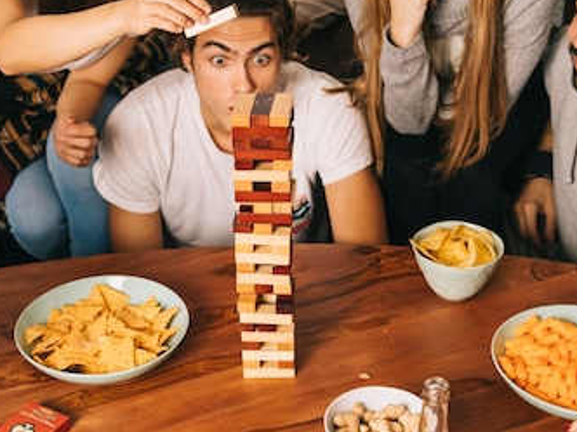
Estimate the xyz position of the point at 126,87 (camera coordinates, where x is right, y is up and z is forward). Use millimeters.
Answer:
(-411, 326, 2346)

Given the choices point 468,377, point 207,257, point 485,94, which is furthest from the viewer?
point 485,94

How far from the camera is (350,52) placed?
117 inches

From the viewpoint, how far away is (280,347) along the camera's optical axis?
1.35 meters

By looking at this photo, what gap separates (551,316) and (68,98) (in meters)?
1.24

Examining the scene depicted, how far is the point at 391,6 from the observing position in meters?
2.07

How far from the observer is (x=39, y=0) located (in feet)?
6.95

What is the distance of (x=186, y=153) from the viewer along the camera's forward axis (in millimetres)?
1985

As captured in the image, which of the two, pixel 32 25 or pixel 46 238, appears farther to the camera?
pixel 46 238

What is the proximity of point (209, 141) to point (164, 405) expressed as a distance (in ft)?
2.54

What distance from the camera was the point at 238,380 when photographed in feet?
4.50

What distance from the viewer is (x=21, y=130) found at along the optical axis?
93.8 inches

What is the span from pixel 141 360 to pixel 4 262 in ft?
4.32

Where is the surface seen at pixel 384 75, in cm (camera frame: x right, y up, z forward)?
(22, 32, 210)

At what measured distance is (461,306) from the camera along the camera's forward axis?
152cm

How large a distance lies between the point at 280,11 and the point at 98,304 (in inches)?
28.7

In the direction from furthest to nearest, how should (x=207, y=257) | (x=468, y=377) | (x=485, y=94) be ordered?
(x=485, y=94) > (x=207, y=257) > (x=468, y=377)

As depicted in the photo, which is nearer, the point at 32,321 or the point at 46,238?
the point at 32,321

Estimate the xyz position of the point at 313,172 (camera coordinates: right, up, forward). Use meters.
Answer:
(0.05, 0.09, 2.00)

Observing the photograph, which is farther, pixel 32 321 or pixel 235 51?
pixel 235 51

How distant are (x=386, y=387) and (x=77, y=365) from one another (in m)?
0.46

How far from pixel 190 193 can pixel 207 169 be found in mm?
68

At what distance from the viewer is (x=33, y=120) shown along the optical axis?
2.38 m
